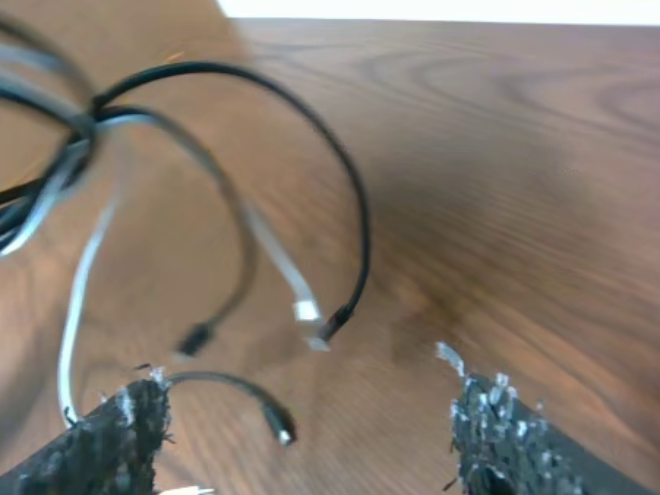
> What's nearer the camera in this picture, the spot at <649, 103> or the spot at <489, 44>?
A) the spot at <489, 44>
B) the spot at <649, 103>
B) the spot at <649, 103>
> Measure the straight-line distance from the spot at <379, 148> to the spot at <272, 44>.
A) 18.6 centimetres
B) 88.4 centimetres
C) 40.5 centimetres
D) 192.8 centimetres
C) 40.5 centimetres
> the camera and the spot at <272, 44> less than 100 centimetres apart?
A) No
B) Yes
B) Yes
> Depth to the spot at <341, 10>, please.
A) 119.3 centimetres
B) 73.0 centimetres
B) 73.0 centimetres
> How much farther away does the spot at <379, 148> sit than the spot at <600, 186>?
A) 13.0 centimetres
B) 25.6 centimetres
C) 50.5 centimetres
A) 13.0 centimetres
